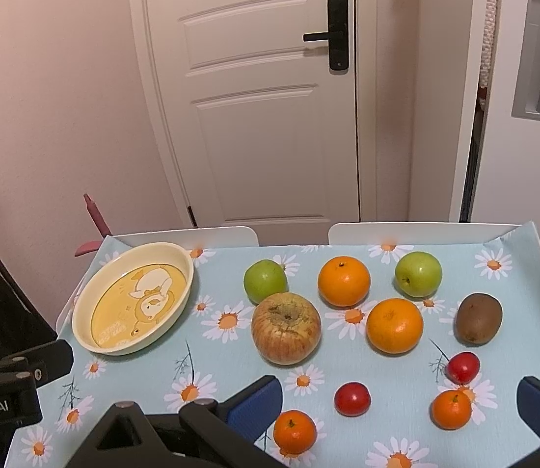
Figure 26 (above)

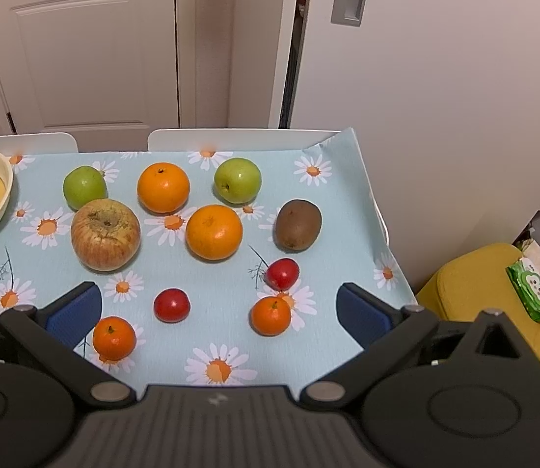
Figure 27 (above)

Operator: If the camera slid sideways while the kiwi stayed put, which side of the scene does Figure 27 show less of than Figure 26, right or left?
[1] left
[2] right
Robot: [1]
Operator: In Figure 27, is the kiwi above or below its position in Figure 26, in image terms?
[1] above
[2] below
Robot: [1]
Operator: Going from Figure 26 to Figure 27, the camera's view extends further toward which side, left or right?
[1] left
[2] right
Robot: [2]
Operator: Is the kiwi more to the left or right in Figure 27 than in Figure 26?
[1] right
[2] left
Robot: [2]
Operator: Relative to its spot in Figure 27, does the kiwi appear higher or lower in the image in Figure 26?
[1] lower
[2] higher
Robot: [1]
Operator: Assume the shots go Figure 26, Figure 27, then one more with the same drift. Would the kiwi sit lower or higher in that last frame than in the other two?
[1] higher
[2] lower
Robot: [1]
